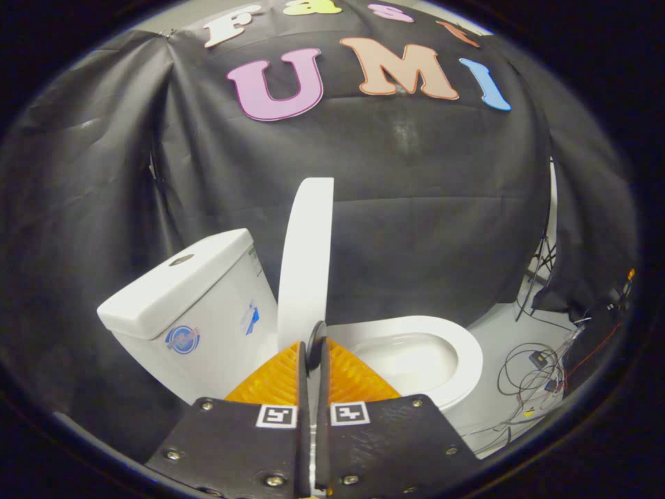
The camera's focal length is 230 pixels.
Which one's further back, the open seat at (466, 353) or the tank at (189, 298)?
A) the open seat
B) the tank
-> A
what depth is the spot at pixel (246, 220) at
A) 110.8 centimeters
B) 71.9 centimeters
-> B
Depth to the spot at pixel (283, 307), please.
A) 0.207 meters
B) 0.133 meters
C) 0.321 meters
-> B
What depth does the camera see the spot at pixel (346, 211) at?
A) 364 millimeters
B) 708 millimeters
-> B
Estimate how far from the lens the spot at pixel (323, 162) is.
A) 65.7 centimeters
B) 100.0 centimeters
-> A
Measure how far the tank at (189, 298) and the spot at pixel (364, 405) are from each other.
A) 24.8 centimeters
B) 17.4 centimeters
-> A
